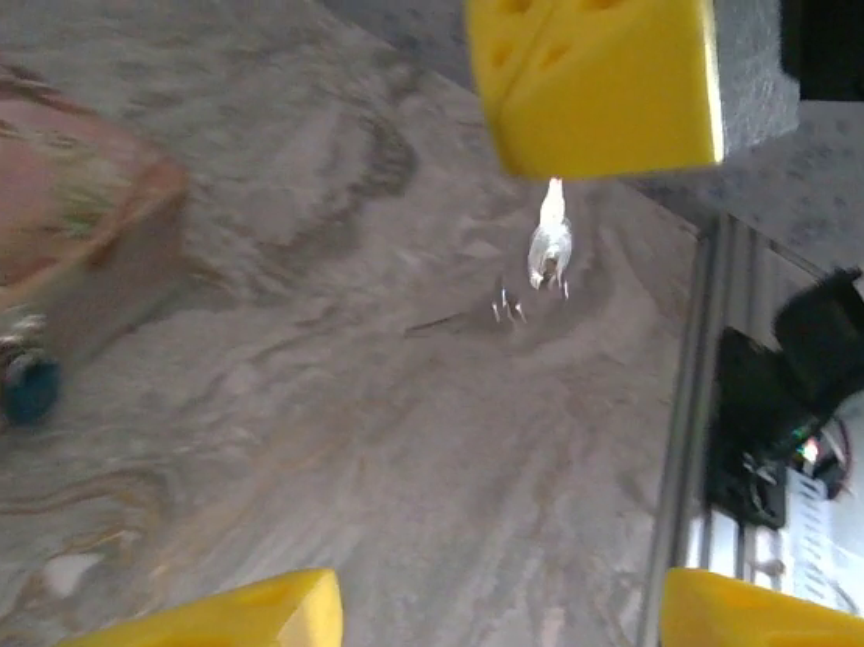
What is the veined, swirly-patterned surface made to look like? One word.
Marble
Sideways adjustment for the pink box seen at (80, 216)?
Left: 196 mm
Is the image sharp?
No, it's rather blurry
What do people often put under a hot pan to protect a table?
A trivet
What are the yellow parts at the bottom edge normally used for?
They look like gripper fingers, which are used for grasping and holding objects.
